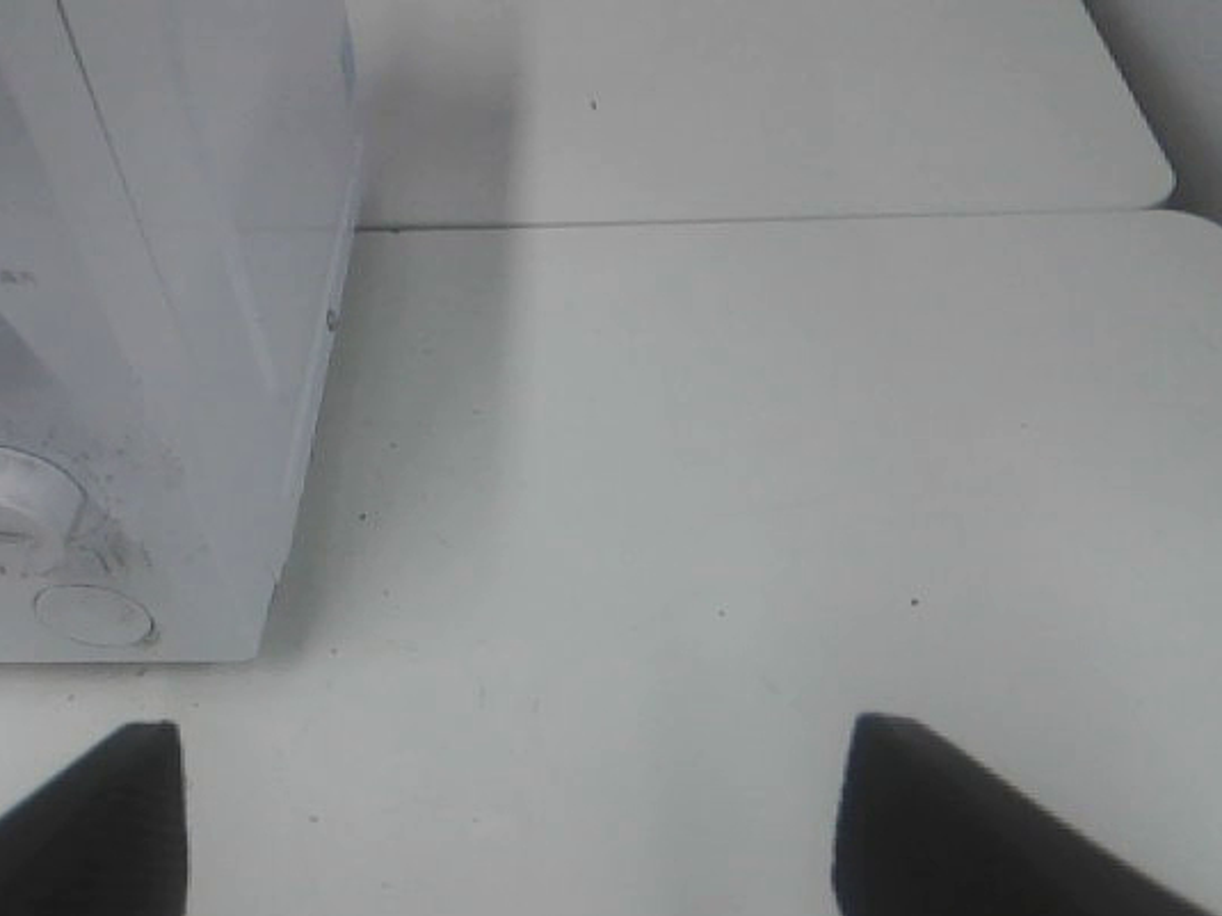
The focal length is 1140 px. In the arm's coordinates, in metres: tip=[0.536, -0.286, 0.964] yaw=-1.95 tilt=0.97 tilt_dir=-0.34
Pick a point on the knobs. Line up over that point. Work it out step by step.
Knobs: pixel (5, 505)
Where the gripper would land: below the picture
Gap right in the picture ~ -0.131 m
Gap up in the picture ~ 0.122 m
Picture right, in the arm's axes = (cos(yaw), sin(yaw)) = (cos(-1.95), sin(-1.95)) = (-0.370, -0.929)
Picture up, in the arm's axes = (-sin(yaw), cos(yaw)) = (0.929, -0.370)
Move = gap right * picture right + gap up * picture up = -0.131 * (-0.370, -0.929) + 0.122 * (0.929, -0.370) = (0.162, 0.077) m
Target = tip + move = (0.536, -0.286) + (0.162, 0.077) = (0.698, -0.209) m
Length of the move = sqrt(0.162**2 + 0.077**2) = 0.179 m
Lined up before moving (within 0.02 m)? 0.179 >= 0.02, so no
